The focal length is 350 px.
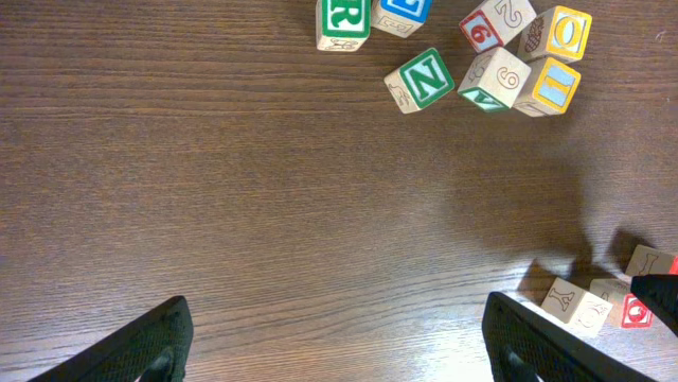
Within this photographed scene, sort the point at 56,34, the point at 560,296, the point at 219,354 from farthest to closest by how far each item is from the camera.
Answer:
the point at 560,296
the point at 219,354
the point at 56,34

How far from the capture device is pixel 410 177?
0.854ft

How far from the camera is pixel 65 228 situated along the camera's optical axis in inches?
8.84

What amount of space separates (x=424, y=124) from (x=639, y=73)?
19.4 cm

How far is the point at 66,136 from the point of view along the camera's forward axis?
0.715 feet

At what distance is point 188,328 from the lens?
9.4 cm

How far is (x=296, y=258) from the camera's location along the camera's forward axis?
0.831ft

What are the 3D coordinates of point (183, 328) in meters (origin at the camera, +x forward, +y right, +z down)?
(0.092, -0.042, 0.037)

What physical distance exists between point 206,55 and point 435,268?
22.8 cm

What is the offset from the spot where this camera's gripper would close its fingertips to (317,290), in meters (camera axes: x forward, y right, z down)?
(0.164, -0.016, 0.040)

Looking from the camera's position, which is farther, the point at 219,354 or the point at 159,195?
the point at 219,354

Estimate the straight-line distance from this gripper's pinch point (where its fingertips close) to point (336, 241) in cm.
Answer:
16.2

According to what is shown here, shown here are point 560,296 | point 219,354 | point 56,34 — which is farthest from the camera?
point 560,296

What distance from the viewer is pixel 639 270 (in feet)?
0.965

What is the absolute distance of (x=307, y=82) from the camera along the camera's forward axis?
9.40 inches

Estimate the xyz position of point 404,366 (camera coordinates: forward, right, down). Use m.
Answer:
(0.280, 0.053, 0.143)

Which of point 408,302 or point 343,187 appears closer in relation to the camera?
point 343,187

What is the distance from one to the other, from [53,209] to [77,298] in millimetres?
62

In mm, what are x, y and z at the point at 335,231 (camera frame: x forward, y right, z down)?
(256, -3, 30)

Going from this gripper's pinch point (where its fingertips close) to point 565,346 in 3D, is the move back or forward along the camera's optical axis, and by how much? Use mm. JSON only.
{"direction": "back", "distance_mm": 31}

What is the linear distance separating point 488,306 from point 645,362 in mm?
364

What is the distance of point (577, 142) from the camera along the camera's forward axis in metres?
0.281

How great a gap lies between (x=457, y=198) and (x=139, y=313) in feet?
0.812

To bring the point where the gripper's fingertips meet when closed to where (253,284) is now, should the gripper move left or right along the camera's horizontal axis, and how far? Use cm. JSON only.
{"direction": "left", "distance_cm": 6.2}

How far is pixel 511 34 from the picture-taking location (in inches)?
8.94

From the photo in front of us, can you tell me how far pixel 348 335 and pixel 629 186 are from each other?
10.76 inches

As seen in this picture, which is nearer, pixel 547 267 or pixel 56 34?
pixel 56 34
